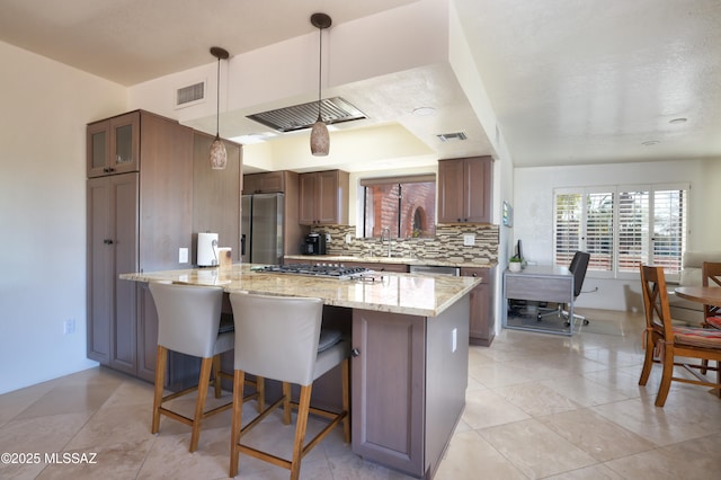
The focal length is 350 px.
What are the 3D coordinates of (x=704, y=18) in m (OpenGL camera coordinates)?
(1.97, 1.27, -2.00)

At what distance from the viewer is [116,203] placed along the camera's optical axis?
275cm

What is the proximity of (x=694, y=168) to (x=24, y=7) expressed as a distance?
25.2 feet

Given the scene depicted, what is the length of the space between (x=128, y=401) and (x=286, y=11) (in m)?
2.71

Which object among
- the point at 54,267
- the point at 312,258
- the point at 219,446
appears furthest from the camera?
the point at 312,258

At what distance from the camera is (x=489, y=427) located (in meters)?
2.14

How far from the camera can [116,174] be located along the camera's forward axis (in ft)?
8.98

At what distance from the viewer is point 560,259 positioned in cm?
586

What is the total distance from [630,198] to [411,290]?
18.1 feet

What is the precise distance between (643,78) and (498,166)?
1.53 metres

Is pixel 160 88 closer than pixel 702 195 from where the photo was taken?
Yes

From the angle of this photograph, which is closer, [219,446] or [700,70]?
[219,446]

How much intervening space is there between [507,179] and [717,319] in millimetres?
2600

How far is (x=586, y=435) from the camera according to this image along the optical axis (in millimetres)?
2055

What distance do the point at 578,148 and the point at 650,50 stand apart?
262 cm

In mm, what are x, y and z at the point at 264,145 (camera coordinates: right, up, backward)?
(-1359, 1327, -4930)

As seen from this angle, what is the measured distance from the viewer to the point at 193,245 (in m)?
3.01

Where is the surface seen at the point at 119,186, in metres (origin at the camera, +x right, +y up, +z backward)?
(-1.87, 0.42, -2.72)

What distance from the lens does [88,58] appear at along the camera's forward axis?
8.79 ft

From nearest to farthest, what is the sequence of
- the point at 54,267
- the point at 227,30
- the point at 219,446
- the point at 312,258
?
the point at 219,446 < the point at 227,30 < the point at 54,267 < the point at 312,258

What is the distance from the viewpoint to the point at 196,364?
2689 mm

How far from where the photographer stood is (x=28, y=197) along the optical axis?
263 cm
